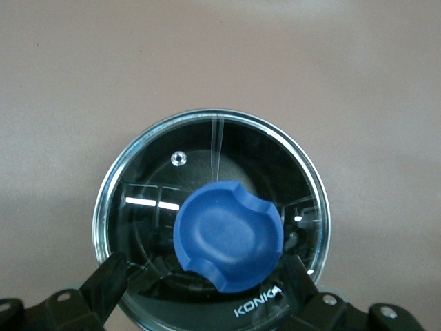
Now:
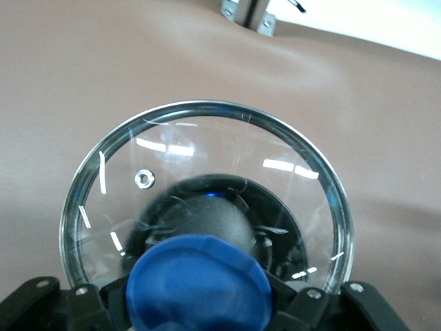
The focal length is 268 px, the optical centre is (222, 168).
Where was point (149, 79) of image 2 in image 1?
[121, 17]
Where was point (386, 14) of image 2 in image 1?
out of view
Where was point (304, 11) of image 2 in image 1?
out of view
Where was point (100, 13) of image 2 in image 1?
out of view
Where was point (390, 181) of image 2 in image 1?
[412, 123]
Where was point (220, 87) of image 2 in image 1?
[207, 22]
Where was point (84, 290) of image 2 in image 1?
on the gripper
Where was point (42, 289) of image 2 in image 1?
on the gripper
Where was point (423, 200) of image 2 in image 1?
out of view
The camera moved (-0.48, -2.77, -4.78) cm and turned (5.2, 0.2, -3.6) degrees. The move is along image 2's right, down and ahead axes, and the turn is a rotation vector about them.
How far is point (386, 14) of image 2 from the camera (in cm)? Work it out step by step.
Match in image 1: out of view, so can't triangulate
Depth ≈ 41.2 cm
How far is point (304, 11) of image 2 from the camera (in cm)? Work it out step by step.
Match in image 1: out of view, so can't triangulate
Depth ≈ 38.5 cm
